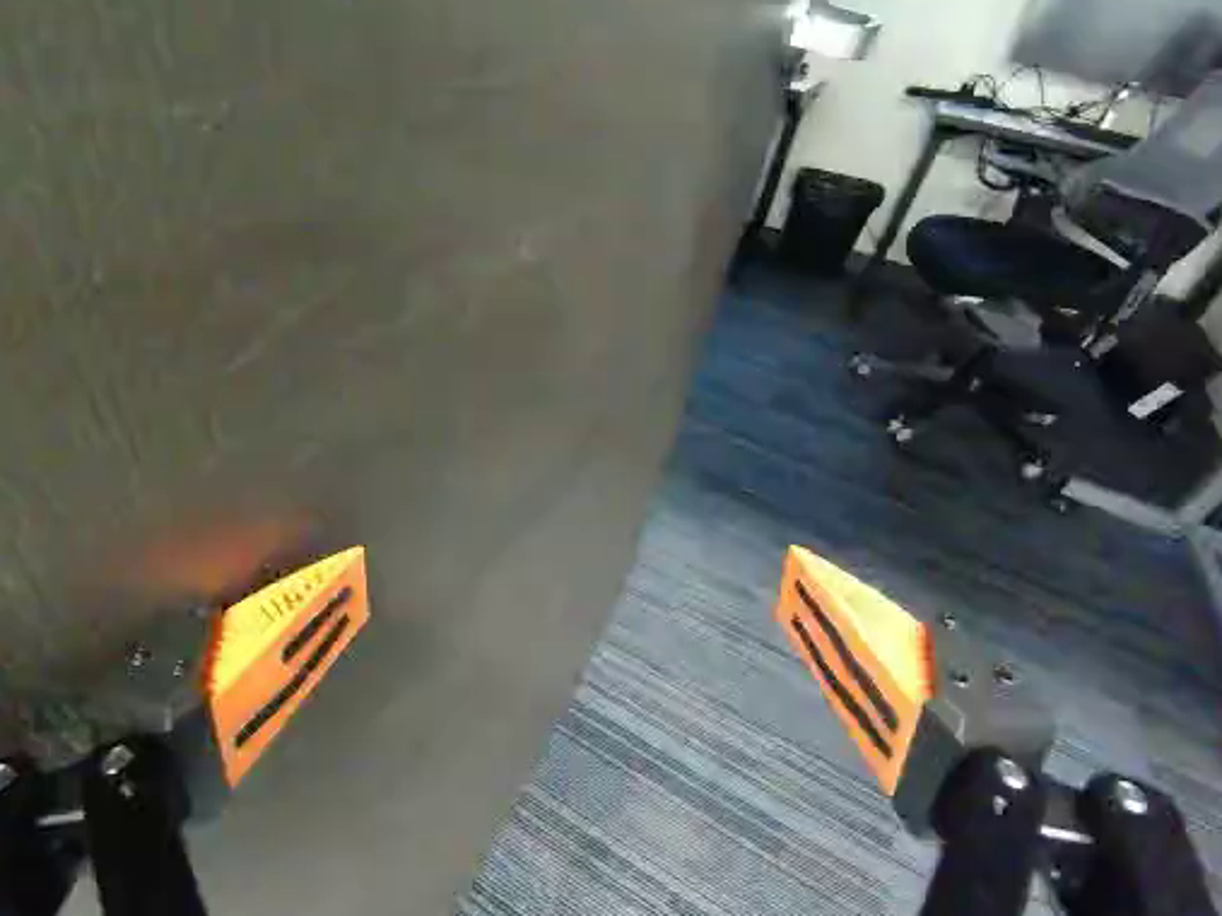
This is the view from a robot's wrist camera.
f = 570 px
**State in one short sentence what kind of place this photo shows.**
It shows an office-like room with a desk and a carpeted floor.

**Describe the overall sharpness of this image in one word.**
Blurry

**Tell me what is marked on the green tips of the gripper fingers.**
The tips are orange, with black stripes.

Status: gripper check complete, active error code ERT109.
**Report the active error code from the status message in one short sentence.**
The active error code is ERT109.

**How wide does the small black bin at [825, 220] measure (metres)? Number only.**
0.33

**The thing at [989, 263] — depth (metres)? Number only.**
1.50

